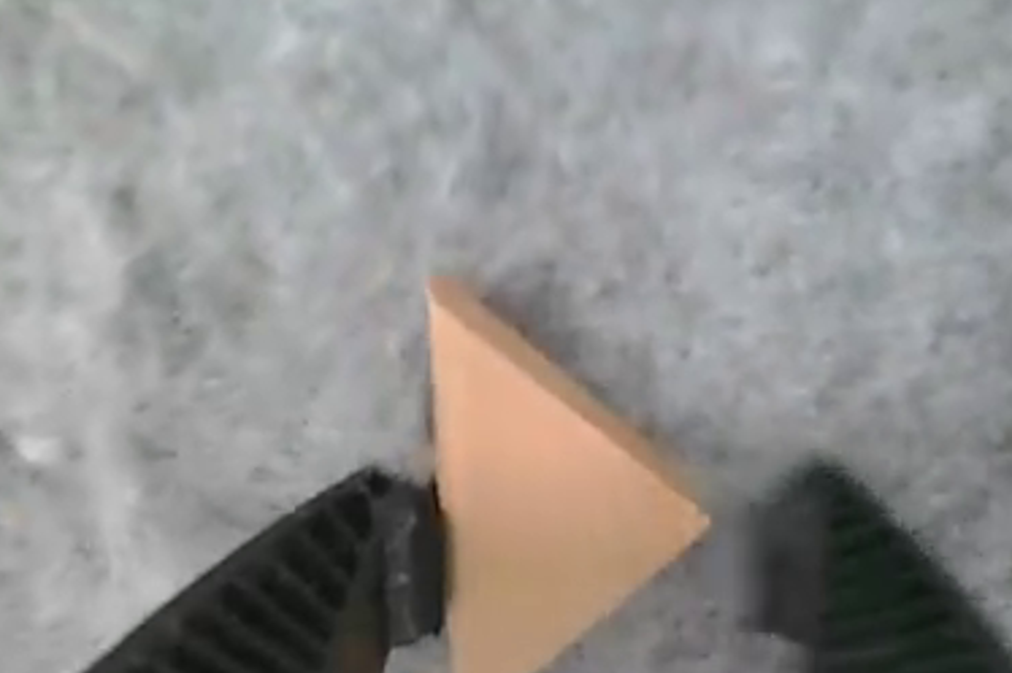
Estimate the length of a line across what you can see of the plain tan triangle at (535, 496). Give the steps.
True span ≈ 2.3 cm
Opposite edges: (443, 502), (691, 486)
Span in pixels = sqrt((691 - 443)^2 + (502 - 486)^2) = 249 px
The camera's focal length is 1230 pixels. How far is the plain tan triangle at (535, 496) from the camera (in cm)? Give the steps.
Distance from the camera = focal length * true span / span in pixels = 1230 * 2.3 / 249 = 11.4 cm
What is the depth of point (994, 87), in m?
0.102
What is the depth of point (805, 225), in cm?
10.7
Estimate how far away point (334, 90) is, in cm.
10.0
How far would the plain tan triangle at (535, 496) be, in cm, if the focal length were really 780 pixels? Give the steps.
Distance from the camera = focal length * true span / span in pixels = 780 * 2.3 / 249 = 7.2 cm
